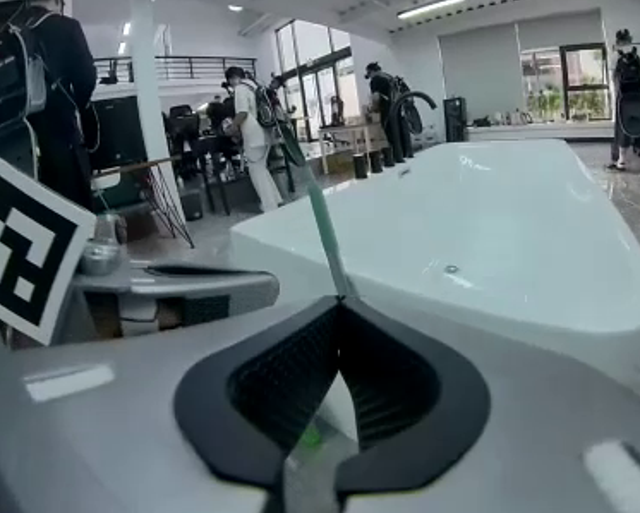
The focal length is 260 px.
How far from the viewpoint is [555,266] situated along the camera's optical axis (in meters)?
0.246

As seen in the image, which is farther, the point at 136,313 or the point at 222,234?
the point at 222,234

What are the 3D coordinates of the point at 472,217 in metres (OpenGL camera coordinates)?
(0.282, 0.061, -0.429)

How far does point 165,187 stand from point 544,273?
2928 millimetres

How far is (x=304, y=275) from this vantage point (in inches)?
17.08

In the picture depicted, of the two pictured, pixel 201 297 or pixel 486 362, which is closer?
pixel 201 297

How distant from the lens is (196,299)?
155mm

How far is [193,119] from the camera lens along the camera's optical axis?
10.147ft

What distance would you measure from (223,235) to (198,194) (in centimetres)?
91.4

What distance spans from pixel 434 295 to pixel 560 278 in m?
0.147

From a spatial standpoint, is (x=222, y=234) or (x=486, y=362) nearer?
(x=486, y=362)

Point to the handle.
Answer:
(326, 227)

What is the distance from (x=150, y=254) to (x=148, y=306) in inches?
90.62

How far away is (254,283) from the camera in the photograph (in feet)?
0.598

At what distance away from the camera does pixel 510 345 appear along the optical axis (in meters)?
0.227

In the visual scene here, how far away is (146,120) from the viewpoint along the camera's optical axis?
207.5 centimetres

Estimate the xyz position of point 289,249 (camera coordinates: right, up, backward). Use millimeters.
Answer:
(-52, 11, -444)

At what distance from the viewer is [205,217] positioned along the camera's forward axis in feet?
9.214
